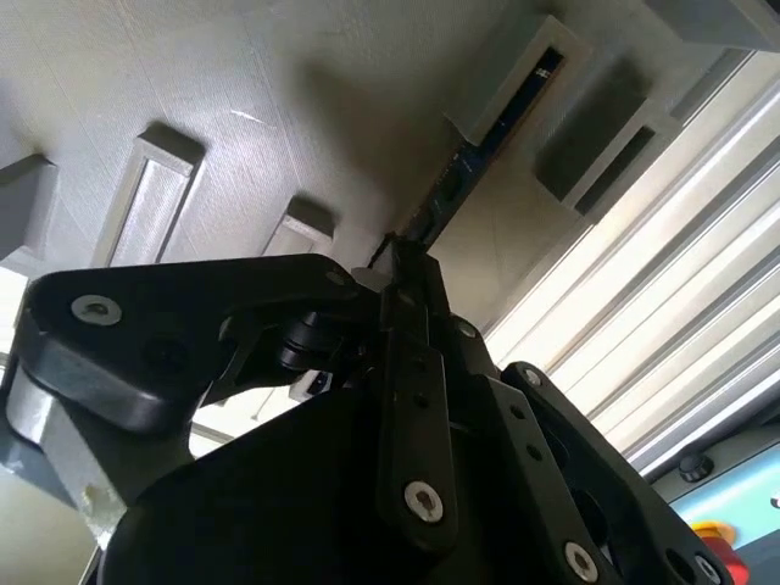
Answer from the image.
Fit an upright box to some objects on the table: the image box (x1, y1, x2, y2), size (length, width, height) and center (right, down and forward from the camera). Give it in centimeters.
1. gray plastic slot holder: [445, 16, 592, 145], [3.5, 1.6, 2.6], [3.3, -5.9, 13.5] cm
2. gray plastic slot holder: [534, 82, 682, 222], [3.6, 1.8, 2.5], [6.4, -4.4, 14.8] cm

